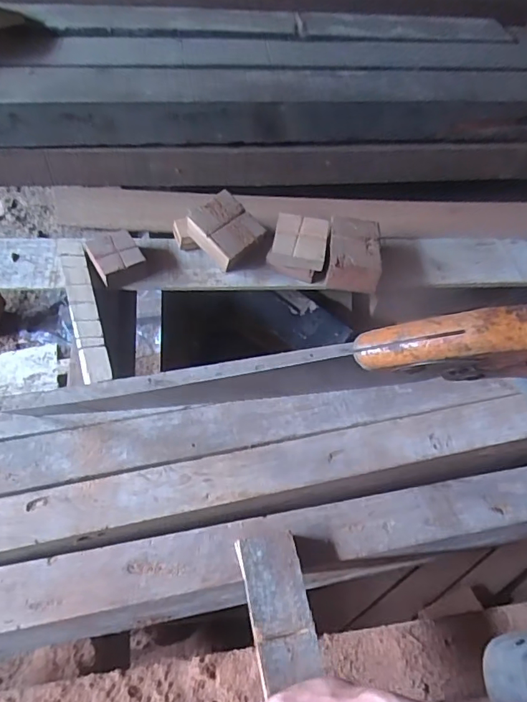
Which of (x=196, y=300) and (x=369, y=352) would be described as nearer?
(x=369, y=352)

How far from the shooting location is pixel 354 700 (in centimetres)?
32.6

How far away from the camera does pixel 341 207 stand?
1.018 m

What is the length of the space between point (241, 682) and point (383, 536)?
18.7 cm

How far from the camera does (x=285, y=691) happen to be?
1.113 feet

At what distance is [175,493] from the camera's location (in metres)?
0.461

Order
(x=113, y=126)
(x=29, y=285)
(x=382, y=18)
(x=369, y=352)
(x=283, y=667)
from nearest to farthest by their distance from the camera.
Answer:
(x=369, y=352) < (x=283, y=667) < (x=29, y=285) < (x=113, y=126) < (x=382, y=18)

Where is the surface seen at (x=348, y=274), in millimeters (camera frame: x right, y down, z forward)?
(137, -123, 795)

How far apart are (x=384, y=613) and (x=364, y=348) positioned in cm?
63.8

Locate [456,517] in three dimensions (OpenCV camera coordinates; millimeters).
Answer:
(183, 158, 466)

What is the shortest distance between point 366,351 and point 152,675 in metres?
0.392

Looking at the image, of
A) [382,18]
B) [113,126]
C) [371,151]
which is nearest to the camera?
[113,126]

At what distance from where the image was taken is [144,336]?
3.619 feet

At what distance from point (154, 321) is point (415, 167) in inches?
25.44

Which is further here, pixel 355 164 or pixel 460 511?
pixel 355 164

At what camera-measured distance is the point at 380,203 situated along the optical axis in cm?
103.1

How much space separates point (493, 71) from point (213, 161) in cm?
63.0

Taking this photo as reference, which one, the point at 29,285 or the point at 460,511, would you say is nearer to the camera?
the point at 460,511

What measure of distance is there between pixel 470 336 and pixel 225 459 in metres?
0.306

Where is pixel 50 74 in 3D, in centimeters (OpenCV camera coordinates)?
(-37.6, -48.8, 87.0)

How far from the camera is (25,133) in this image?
84.6 cm

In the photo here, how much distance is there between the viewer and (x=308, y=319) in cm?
98.1

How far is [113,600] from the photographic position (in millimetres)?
404
